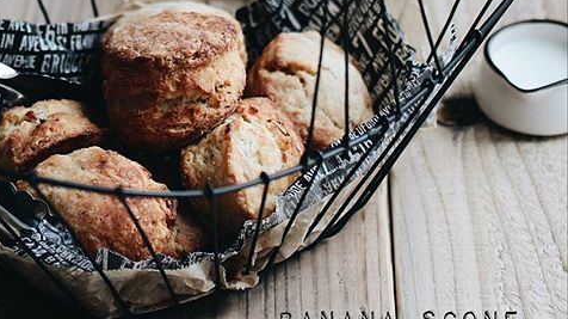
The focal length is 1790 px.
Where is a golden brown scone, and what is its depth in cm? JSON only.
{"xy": [172, 73], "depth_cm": 75.3}
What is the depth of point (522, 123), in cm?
83.8
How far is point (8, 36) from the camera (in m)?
0.81
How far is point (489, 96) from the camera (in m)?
0.84
